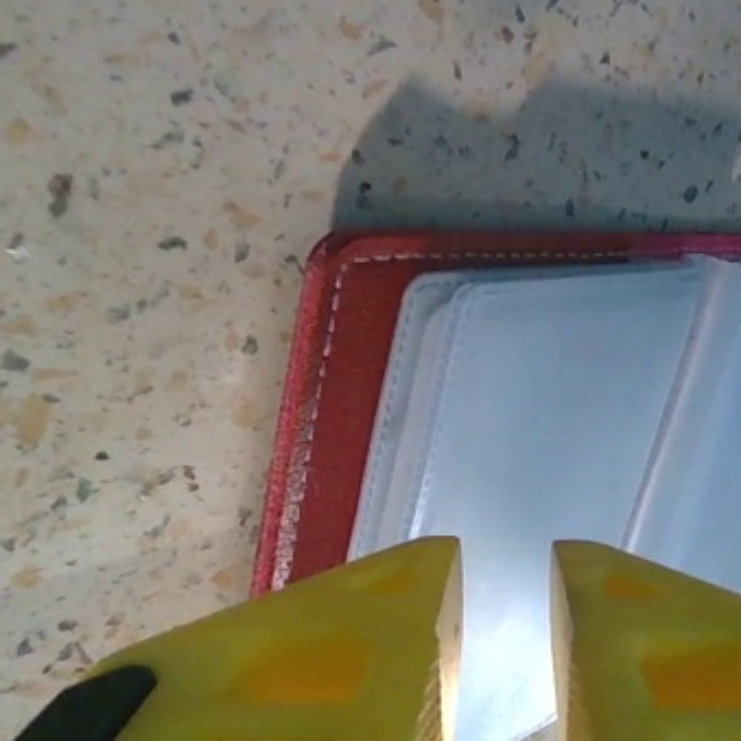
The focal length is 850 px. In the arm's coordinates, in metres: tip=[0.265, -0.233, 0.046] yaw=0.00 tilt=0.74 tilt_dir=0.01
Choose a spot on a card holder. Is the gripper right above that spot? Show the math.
Card holder: pixel (538, 405)
Going straight down, the gripper lands at: (367, 466)
Offset right in the picture ≈ 0.029 m
Offset up in the picture ≈ -0.003 m
Picture right, in the arm's axes = (cos(yaw), sin(yaw)) = (cos(0.00), sin(0.00)) = (1.000, 0.000)
Picture up, in the arm's axes = (-sin(yaw), cos(yaw)) = (0.000, 1.000)
Move = offset right × picture right + offset up × picture up = 0.029 × (1.000, 0.000) + (-0.003) × (0.000, 1.000) = (0.029, -0.003) m
Target = tip + move = (0.265, -0.233) + (0.029, -0.003) = (0.294, -0.236) m
Length of the move = √(0.029² + (-0.003)²) = 0.029 m
Lined up (within 0.02 m)? 0.029 ≥ 0.02, so no
